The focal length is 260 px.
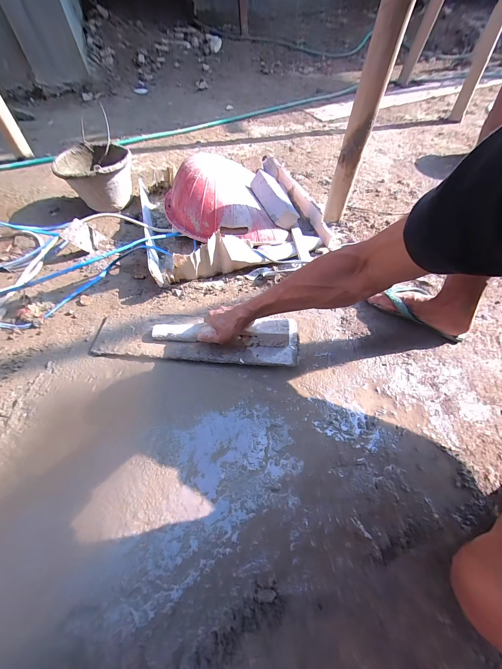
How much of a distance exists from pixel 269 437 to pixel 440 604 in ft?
1.08

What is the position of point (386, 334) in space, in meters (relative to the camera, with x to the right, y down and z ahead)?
(0.333, -0.001, 0.632)

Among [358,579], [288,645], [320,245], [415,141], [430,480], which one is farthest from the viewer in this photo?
[415,141]

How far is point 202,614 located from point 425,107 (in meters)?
2.34

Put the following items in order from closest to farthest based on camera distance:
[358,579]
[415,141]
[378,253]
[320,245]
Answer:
[378,253]
[358,579]
[320,245]
[415,141]

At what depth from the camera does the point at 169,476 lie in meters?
0.46

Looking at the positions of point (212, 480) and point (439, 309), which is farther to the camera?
point (439, 309)

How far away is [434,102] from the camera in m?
1.53

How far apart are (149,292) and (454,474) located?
2.637 feet

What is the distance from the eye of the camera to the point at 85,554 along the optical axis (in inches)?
15.58

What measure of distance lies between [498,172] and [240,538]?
529mm

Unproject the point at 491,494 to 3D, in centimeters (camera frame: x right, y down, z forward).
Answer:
(41.2, 27.4, 43.9)

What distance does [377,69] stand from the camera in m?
0.55

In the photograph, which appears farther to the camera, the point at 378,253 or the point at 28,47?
the point at 28,47

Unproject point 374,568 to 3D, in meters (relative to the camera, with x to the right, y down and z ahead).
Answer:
(0.187, 0.356, 0.390)

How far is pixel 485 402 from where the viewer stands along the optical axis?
1.751 feet

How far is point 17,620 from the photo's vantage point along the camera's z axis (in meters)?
0.36

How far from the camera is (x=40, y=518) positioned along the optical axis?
0.42 meters

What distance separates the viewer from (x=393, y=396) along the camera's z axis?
544mm

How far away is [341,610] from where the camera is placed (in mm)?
366

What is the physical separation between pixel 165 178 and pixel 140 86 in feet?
5.21

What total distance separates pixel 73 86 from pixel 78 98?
6.3 cm
